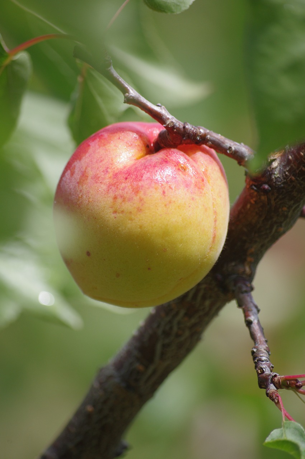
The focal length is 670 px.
Q: Ignore everything else; how wide is the apricot at [140, 216]?
A: 4.7 centimetres
Q: Depth of the apricot at [140, 216] from the viewer?
A: 16.5 centimetres
Q: Distance from camera: which is greater, the leaf stem at [37, 41] or the small twig at [164, 117]?
A: the leaf stem
Q: How long do you think the small twig at [164, 117] is?
A: 5.2 centimetres
